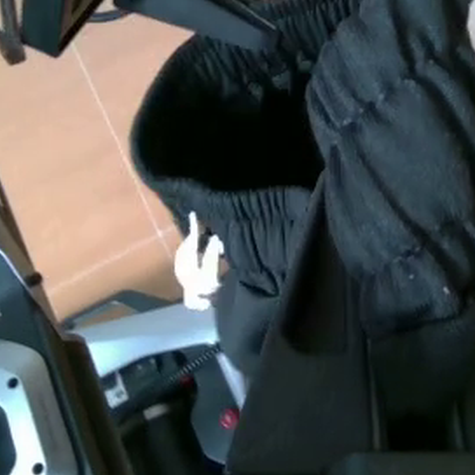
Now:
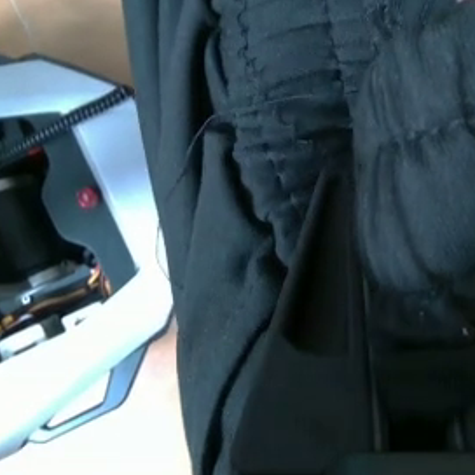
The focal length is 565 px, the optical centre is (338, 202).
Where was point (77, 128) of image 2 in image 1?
[221, 356]
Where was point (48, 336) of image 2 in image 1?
out of view
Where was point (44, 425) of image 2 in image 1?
out of view
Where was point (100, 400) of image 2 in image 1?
out of view
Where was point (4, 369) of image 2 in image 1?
out of view
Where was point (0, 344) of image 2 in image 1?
out of view
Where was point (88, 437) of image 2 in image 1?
out of view
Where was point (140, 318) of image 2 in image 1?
out of view
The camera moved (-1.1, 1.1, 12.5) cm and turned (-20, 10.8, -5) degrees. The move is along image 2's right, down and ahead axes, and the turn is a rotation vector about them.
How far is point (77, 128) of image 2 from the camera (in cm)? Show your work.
In image 1: (221, 356)
Lens distortion: small
With the camera's turn undone = (221, 356) rotated by (20, -10.8, 5) degrees = (104, 142)
Parallax in x = 104 − 77 = 27 px
Pixels from centre = 104 − 338 = -234 px
Depth = (focal length × move right − pixels from centre × move ahead) ÷ parallax = (565 × (-1.1) − (-234) × 12.5) ÷ 27 = (-621.5 − (-2925)) ÷ 27 = 2303.5 ÷ 27 = 85.3 cm
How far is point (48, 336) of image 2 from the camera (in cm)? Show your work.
In image 1: out of view, so can't triangulate
Depth by eye ≈ 85.7 cm
